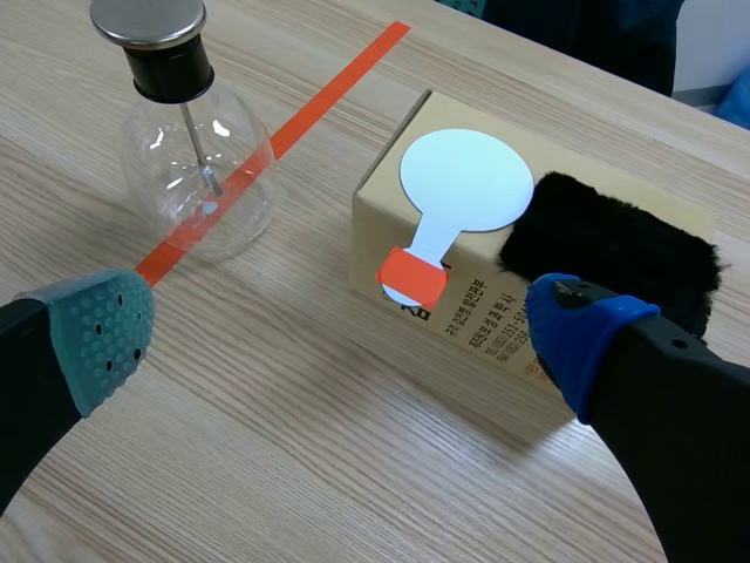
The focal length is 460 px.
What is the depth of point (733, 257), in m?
0.37
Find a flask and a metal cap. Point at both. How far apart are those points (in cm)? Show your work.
Flask: at (191, 134), depth ≈ 24.9 cm
Metal cap: at (136, 24), depth ≈ 20.7 cm
Offset in the image plane ≈ 3.9 cm
Depth offset = 24.9 - 20.7 = 4.2 cm
Total distance = √(offset in the image plane² + depth offset²) = √(3.9² + 4.2²) = 5.7 cm
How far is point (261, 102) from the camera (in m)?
0.40
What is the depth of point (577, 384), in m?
0.09
